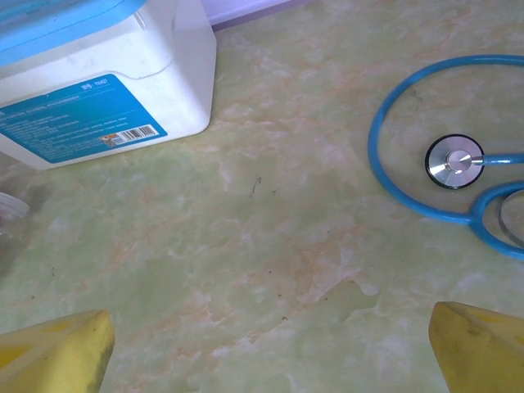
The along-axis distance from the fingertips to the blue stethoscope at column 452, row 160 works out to 17.9 centimetres.
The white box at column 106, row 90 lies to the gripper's left.
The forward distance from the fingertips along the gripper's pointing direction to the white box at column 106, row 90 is 26.5 centimetres.
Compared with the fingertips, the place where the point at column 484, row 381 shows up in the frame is lower.
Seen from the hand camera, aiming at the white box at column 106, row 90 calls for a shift up.
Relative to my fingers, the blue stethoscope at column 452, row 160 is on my right.
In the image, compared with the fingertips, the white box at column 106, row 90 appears higher.
